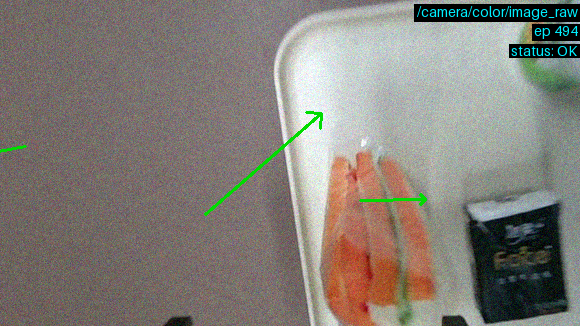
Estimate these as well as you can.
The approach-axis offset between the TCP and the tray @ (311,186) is 122 millimeters.
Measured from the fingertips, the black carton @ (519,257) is 142 millimeters away.
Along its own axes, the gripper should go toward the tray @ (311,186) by 14 millimeters left and 30 millimeters up.
